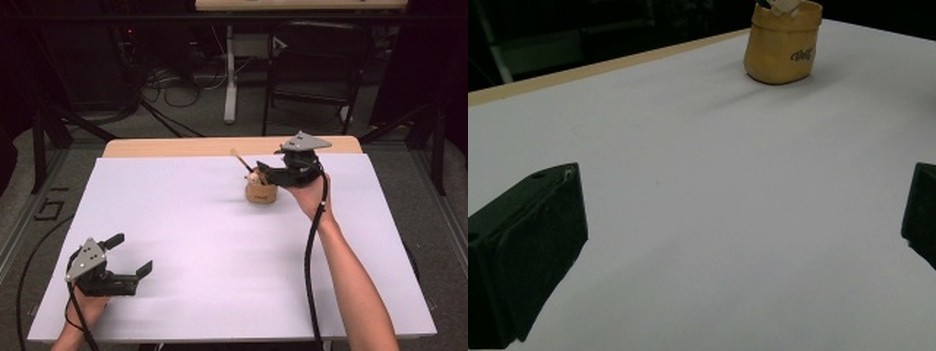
### distance from camera to the pot seen at (781,47)? Round it. Reply in plain English.
The pot seen at (781,47) sits about 0.34m away.

### For the log: distance between the spot at (776,293) and the spot at (809,15)? Round it. Reply in plain English.
My estimate is 0.29m.

### What is the true 3D distance from the spot at (525,30) to the pot seen at (781,47)? Round it. Reply in plain English.
About 1.39m apart.

### what is distance between the spot at (805,39) and the spot at (810,258)
Round it. Reply in plain English.
That's roughly 0.26m.

### What's the difference between how far the spot at (525,30) is and how far the spot at (709,176) is from the camera? Round it. Reply in plain English.
by 1.14m

### what depth is the spot at (776,293) at
Round it. Reply in plain English.
Around 0.16m.

### what is distance of the spot at (805,39) to the camera
Round it. Reply in plain English.
Looks like 0.34m.

### Say how far the spot at (476,75) is from the spot at (709,176). Round it. Reply in plain English.
My estimate is 1.73m.

